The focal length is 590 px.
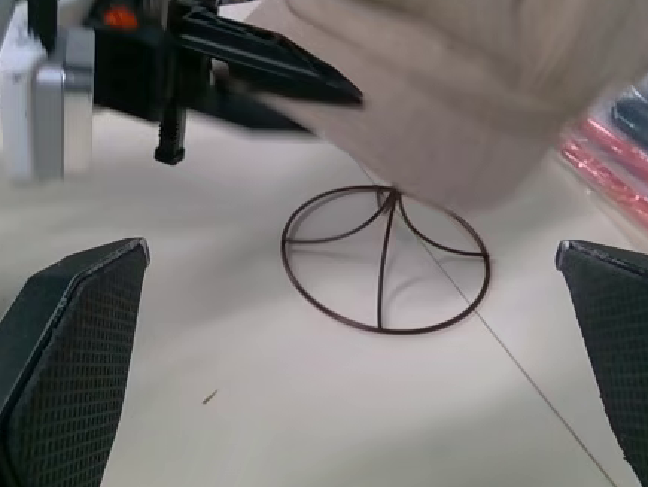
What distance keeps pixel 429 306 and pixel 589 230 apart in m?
0.171

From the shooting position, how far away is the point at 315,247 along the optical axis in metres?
0.440

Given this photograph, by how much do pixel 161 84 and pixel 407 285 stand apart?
253 millimetres

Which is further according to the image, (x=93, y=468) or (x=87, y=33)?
(x=87, y=33)

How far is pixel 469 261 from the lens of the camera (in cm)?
44.8

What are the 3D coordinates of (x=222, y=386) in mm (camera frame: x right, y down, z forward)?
(-61, 86, 353)

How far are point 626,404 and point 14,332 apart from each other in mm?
83

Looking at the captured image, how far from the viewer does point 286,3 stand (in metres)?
0.258

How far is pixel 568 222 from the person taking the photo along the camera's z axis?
49.7 centimetres

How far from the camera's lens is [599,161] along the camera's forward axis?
51.6 cm

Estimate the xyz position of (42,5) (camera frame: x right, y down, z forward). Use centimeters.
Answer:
(-9.2, -7.8, 18.1)

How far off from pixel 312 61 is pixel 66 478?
202 millimetres

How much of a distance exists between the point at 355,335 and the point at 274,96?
19.5 centimetres

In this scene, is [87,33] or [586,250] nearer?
[586,250]

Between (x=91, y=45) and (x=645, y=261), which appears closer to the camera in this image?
(x=645, y=261)

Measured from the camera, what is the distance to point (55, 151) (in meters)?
0.193

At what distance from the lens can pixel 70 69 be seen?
0.185 metres

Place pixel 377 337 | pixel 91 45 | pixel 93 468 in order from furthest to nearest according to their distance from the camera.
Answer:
pixel 377 337 > pixel 91 45 > pixel 93 468

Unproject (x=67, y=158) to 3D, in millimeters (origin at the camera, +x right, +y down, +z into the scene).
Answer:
(-89, -29, 195)

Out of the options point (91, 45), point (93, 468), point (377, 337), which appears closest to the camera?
point (93, 468)

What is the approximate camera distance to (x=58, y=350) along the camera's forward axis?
65 millimetres

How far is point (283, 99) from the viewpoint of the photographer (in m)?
0.244

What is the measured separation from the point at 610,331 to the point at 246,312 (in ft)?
1.041
